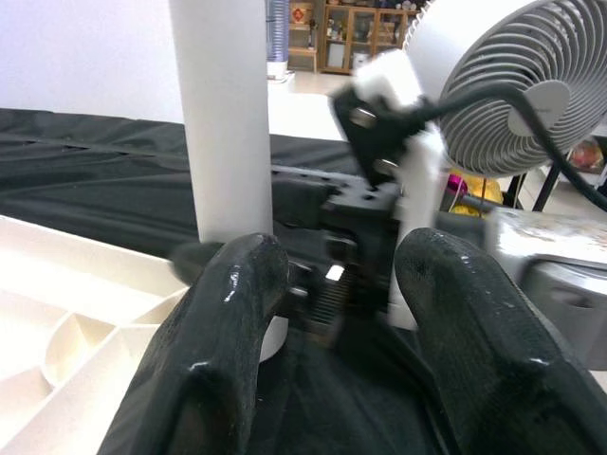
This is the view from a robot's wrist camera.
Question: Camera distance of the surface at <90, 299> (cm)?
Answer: Looks like 23.3 cm.

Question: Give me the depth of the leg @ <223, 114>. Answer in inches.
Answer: Estimated at 6.3 in.

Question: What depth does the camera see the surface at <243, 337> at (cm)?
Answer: 6.4 cm from the camera.

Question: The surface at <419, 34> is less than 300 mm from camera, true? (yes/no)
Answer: no

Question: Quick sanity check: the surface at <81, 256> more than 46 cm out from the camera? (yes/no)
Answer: no

